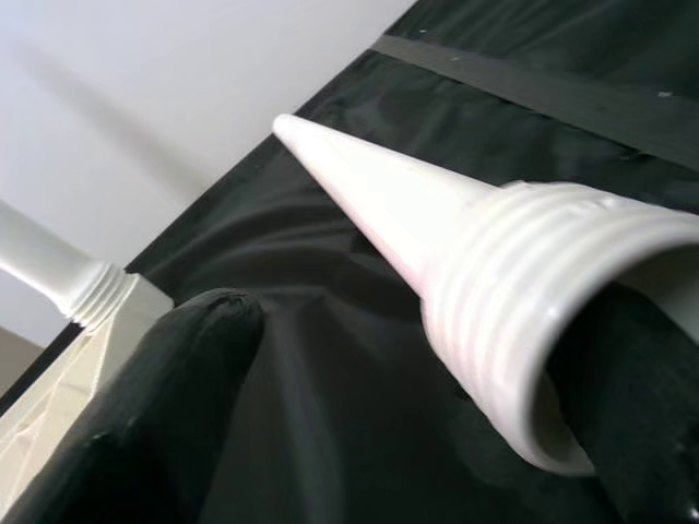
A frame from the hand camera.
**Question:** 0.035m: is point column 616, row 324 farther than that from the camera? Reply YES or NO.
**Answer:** YES.

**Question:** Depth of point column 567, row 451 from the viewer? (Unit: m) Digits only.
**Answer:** 0.078

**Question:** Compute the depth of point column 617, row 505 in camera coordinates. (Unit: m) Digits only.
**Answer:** 0.069

